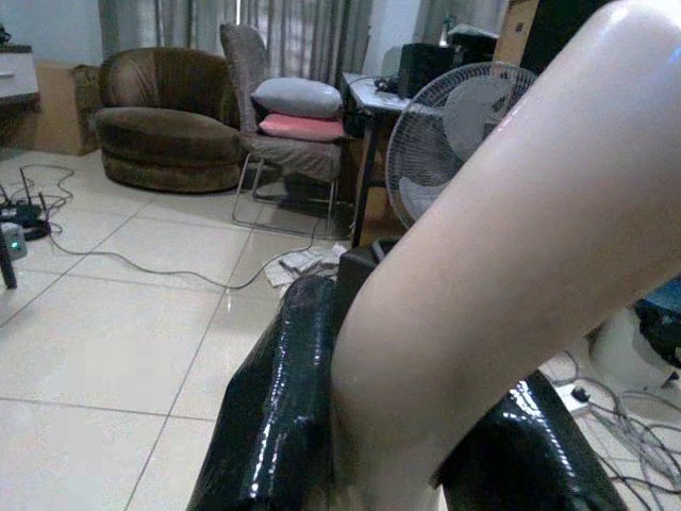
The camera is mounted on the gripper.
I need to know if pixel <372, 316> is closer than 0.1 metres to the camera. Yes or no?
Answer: Yes
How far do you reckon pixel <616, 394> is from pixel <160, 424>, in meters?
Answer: 1.180 metres
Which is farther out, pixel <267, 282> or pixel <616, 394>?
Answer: Pixel <267, 282>
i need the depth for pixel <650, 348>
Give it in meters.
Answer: 1.135 metres
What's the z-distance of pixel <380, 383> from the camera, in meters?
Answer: 0.058 metres
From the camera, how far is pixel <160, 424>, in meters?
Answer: 0.931 metres
